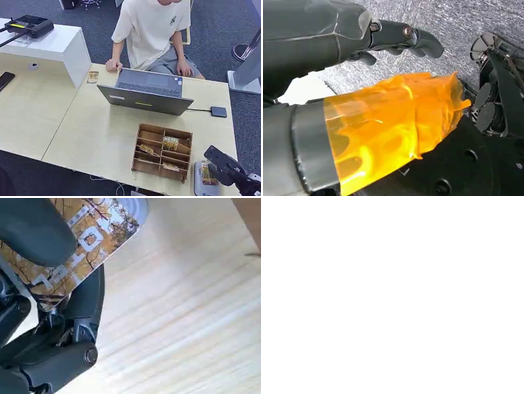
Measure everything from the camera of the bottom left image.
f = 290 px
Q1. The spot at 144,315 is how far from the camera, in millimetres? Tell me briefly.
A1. About 194 mm from the camera.

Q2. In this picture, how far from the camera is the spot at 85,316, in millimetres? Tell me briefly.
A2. Estimated at 133 mm.

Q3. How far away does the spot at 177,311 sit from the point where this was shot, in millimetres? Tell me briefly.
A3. Maybe 197 mm.

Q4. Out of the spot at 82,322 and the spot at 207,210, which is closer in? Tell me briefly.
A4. The spot at 82,322.

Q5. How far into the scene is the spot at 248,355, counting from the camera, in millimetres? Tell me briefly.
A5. I'd say 216 mm.

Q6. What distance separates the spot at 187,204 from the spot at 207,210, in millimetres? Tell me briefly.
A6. Approximately 12 mm.

